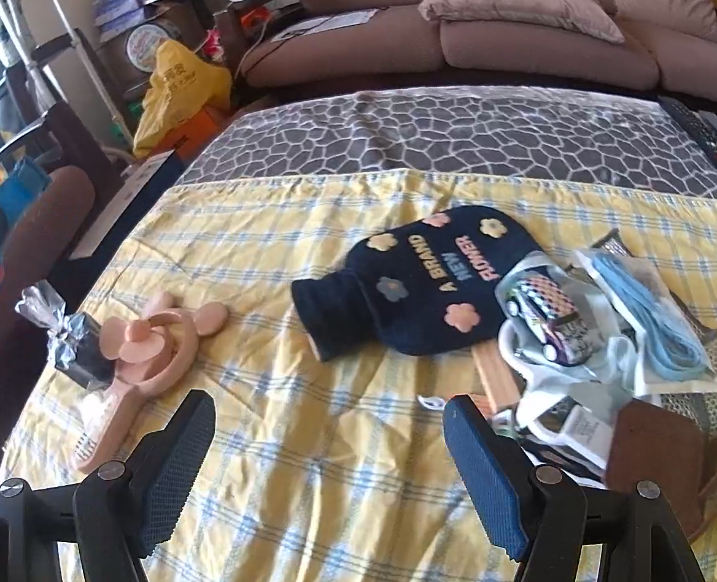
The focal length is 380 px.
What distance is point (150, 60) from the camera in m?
1.21

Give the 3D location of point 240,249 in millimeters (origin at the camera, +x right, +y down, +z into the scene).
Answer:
(-107, -38, 334)

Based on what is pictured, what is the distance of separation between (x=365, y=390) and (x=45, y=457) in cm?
28.8

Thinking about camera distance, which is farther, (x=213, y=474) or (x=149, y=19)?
(x=149, y=19)

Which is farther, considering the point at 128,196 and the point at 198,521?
the point at 128,196

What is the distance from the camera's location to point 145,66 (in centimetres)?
122.6

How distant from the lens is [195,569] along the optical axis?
0.525 feet

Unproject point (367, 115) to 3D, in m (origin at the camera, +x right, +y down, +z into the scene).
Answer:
(0.015, -0.233, 0.465)

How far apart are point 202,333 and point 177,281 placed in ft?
0.28

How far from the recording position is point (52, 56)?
0.73 meters

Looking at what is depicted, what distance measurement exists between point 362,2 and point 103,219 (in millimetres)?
1197

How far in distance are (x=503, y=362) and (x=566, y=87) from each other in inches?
35.99

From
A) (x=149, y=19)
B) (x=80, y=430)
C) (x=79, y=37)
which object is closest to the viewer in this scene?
(x=80, y=430)

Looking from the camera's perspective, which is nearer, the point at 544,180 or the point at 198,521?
the point at 198,521

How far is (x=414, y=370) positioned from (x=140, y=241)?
0.34 metres

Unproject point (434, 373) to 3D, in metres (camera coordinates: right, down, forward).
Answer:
(0.046, 0.049, 0.222)

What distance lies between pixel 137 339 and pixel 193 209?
210 mm

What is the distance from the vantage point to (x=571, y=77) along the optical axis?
0.73 meters

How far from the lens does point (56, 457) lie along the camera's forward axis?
0.22 m

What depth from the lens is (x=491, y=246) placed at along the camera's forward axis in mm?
264

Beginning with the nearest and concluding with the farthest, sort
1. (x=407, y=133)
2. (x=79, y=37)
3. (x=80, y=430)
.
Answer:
(x=80, y=430) → (x=407, y=133) → (x=79, y=37)

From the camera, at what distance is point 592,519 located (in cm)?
5.7

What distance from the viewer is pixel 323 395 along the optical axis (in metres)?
0.22
